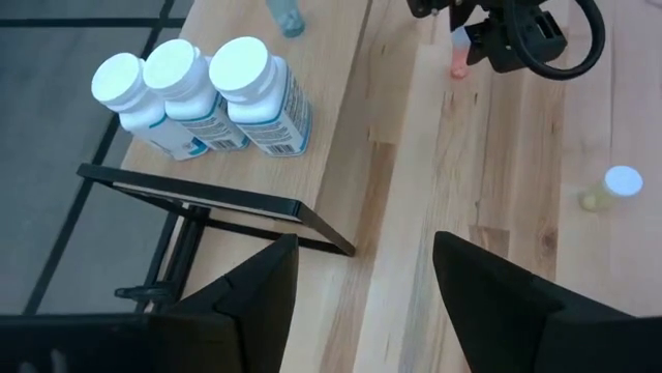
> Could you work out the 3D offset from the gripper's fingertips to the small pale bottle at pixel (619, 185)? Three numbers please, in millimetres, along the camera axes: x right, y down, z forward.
(229, -23, 168)
